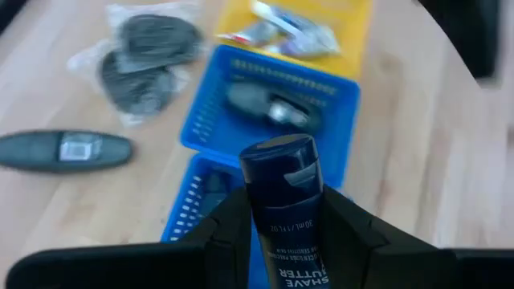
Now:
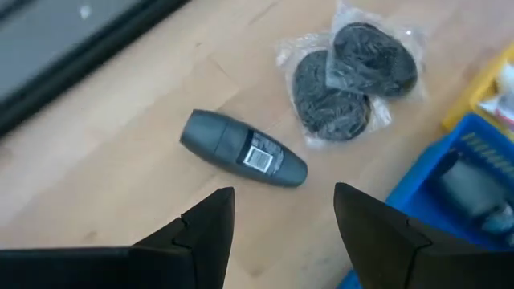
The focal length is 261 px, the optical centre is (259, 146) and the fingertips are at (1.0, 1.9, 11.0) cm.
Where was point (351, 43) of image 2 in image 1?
[137, 33]
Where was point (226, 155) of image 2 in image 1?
[41, 160]
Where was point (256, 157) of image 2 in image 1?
[73, 151]
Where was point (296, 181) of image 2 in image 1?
[124, 156]
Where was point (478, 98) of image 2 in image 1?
[218, 32]
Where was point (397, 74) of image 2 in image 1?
[175, 40]
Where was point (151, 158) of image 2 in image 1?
out of view
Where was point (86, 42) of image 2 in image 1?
out of view
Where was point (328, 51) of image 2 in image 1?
[119, 46]
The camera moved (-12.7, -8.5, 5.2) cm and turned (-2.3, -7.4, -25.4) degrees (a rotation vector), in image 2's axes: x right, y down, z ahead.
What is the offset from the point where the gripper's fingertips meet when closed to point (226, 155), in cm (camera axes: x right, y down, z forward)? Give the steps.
Same point in image 1: (41, 160)
Lens distortion: small
Without the rotation = (41, 160) rotated by (2.3, 7.4, 25.4) degrees = (107, 69)
Disparity in x = 107 - 226 = -119 px
Pixels from centre = 107 - 259 = -152 px
Depth = (focal length * move right - pixels from centre * move ahead) / disparity = (261 * (-12.7) - (-152) * 5.2) / (-119) = (-3314.7 - (-790.4)) / (-119) = -2524.3 / (-119) = 21.2 cm
Right of the camera = (x - centre x) * depth / focal length = (226 - 259) * 21.2 / 261 = -2.7 cm
Down from the camera = (y - centre y) * depth / focal length = (155 - 146) * 21.2 / 261 = 0.7 cm
From the fingertips = (right, down, depth) - fingertips = (-2.7, 0.7, 21.2) - (1.0, 1.9, 11.0) = (-3.7, -1.2, 10.2) cm
Between the fingers? no
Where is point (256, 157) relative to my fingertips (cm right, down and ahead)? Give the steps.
Same point in image 1: (73, 151)
Lens distortion: small
Without the rotation = (73, 151) rotated by (2.3, 7.4, 25.4) degrees = (134, 73)
Disparity in x = 134 - 256 = -122 px
Pixels from centre = 134 - 259 = -125 px
Depth = (focal length * move right - pixels from centre * move ahead) / disparity = (261 * (-12.7) - (-125) * 5.2) / (-122) = (-3314.7 - (-650)) / (-122) = -2664.7 / (-122) = 21.8 cm
Right of the camera = (x - centre x) * depth / focal length = (256 - 259) * 21.8 / 261 = -0.3 cm
Down from the camera = (y - centre y) * depth / focal length = (157 - 146) * 21.8 / 261 = 0.9 cm
From the fingertips = (right, down, depth) - fingertips = (-0.3, 0.9, 21.8) - (1.0, 1.9, 11.0) = (-1.3, -1.0, 10.8) cm
Between the fingers? no
